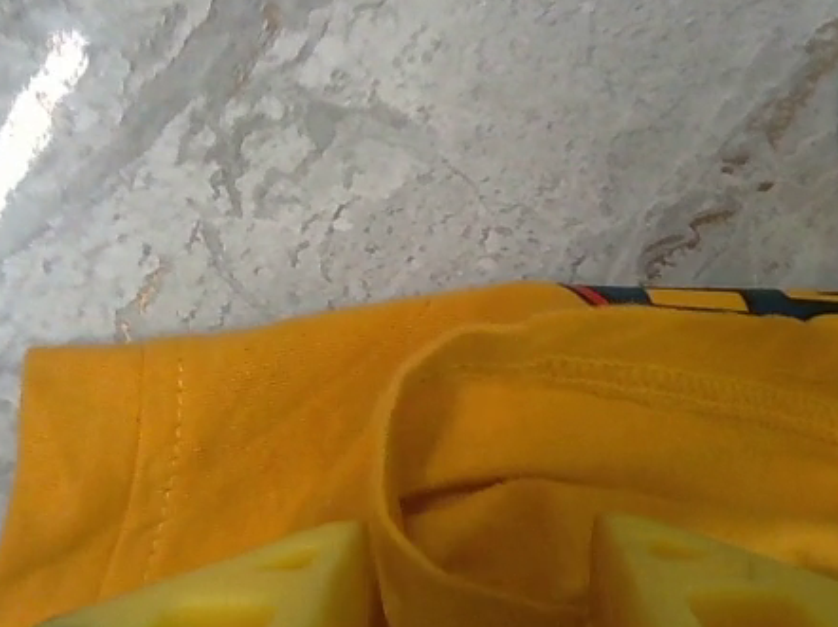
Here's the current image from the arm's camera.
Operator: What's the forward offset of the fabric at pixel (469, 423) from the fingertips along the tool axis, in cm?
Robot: In the gripper's forward direction, the gap from the tips to the fabric at pixel (469, 423) measures 3.0 centimeters.
